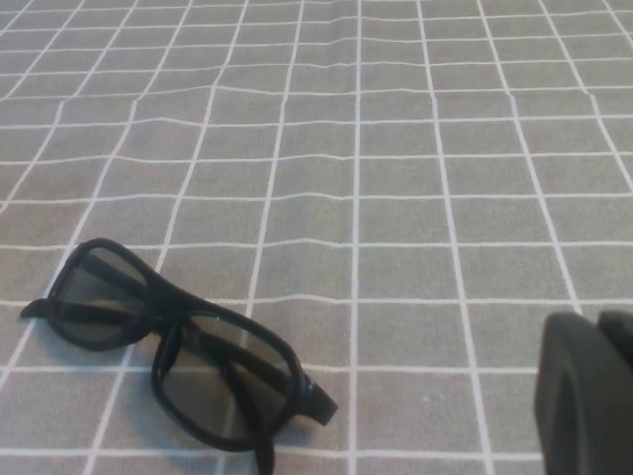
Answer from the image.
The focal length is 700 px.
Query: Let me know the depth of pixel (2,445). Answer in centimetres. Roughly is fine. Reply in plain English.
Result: The distance from the camera to pixel (2,445) is 27 centimetres.
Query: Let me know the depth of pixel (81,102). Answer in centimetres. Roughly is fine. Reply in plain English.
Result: The distance from the camera to pixel (81,102) is 47 centimetres.
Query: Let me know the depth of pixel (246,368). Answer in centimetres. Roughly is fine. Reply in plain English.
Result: The distance from the camera to pixel (246,368) is 29 centimetres.
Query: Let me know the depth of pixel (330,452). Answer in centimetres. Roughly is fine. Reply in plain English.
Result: The distance from the camera to pixel (330,452) is 26 centimetres.
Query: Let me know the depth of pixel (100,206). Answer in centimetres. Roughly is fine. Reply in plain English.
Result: The distance from the camera to pixel (100,206) is 38 centimetres.
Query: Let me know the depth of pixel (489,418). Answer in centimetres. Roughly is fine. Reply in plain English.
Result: The distance from the camera to pixel (489,418) is 27 centimetres.
